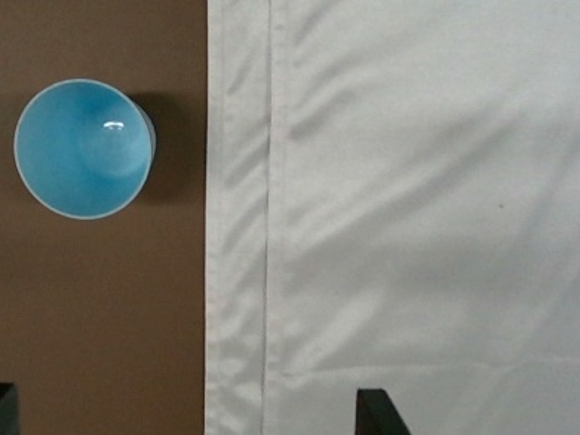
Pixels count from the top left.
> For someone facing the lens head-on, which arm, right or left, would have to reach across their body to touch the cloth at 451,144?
right
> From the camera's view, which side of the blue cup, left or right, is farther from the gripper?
left
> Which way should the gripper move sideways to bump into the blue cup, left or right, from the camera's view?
left
